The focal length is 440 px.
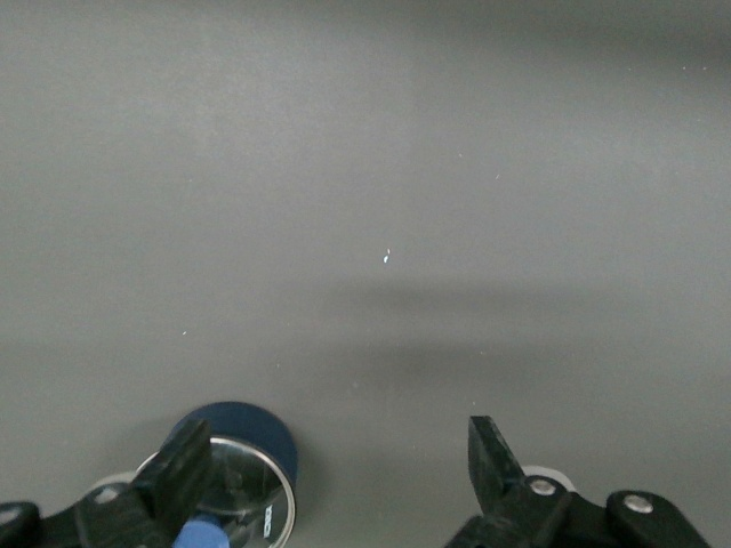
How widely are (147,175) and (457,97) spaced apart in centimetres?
33.0

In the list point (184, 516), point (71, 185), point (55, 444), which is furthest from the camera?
point (55, 444)

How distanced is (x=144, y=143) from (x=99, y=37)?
10.3 centimetres

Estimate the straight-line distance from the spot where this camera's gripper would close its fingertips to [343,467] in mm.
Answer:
418

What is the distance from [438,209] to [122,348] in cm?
38.3

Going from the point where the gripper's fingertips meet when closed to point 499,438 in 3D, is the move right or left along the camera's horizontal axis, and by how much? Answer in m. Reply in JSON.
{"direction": "right", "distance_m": 0.049}

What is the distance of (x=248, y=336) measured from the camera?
19.67 inches

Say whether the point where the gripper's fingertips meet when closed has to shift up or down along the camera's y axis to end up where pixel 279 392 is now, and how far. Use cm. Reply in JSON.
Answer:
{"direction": "down", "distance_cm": 7.0}

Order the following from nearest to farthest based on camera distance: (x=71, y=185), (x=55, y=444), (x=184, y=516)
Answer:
(x=184, y=516) → (x=71, y=185) → (x=55, y=444)

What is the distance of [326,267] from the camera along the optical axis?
0.489 meters

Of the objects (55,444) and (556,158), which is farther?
(55,444)

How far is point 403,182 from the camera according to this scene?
47.4 cm

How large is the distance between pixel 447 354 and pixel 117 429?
1.301 feet

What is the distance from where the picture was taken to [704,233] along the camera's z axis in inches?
20.16

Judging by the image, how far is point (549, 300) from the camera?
517mm

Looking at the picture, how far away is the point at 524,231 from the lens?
1.628 feet

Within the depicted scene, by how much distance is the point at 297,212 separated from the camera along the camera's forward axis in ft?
1.551

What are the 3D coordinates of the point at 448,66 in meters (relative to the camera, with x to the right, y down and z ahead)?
(0.081, -0.217, 0.450)

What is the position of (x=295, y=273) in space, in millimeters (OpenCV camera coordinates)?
(-81, -6, 487)

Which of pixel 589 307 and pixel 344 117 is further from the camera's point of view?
pixel 589 307

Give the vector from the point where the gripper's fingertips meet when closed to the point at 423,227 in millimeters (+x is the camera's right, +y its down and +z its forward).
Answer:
(70, -118, 322)

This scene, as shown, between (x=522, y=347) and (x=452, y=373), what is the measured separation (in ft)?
0.292

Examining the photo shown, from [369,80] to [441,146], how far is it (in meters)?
0.100

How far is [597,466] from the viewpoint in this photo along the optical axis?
1.878 ft

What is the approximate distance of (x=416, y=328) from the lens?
20.17 inches

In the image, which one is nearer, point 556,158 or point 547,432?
point 556,158

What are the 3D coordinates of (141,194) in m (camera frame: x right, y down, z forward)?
(-0.237, -0.087, 0.456)
